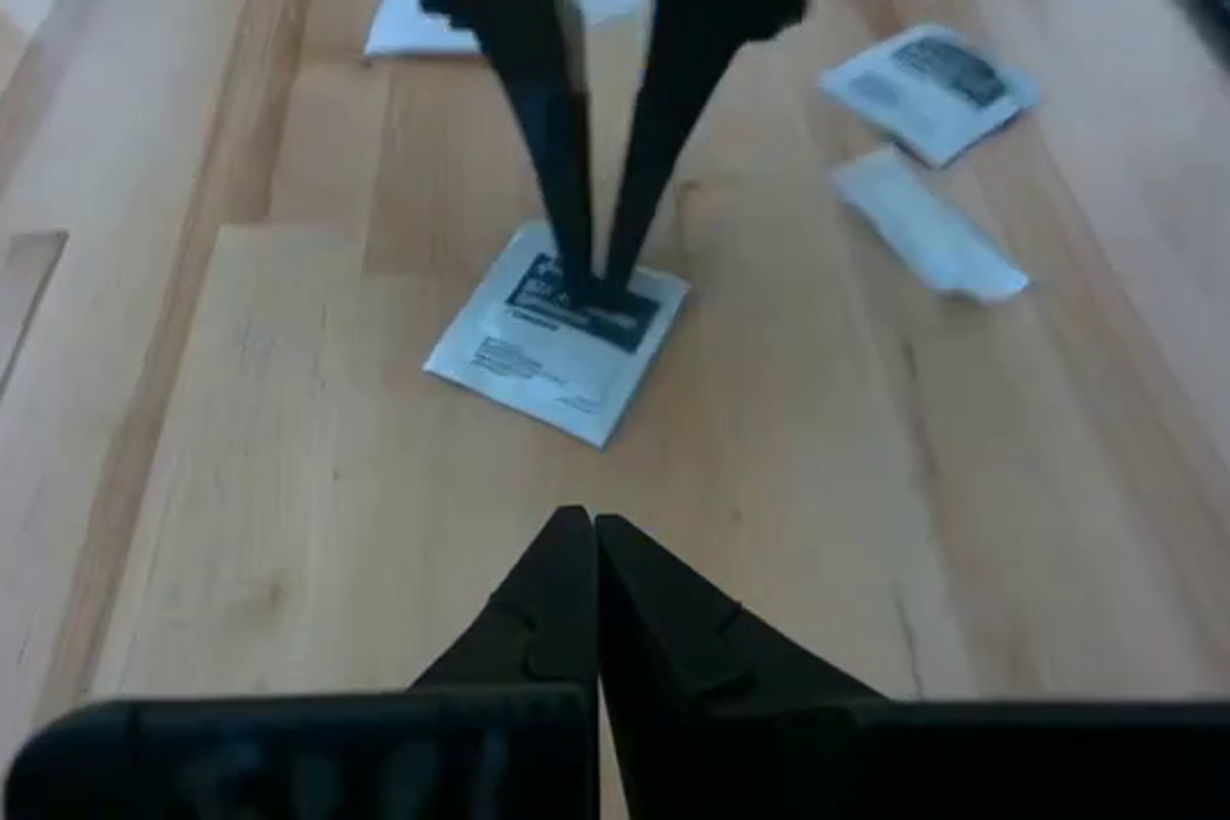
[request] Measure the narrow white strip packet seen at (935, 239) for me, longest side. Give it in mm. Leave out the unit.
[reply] 58
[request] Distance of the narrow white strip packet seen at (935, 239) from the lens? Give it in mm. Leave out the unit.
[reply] 203
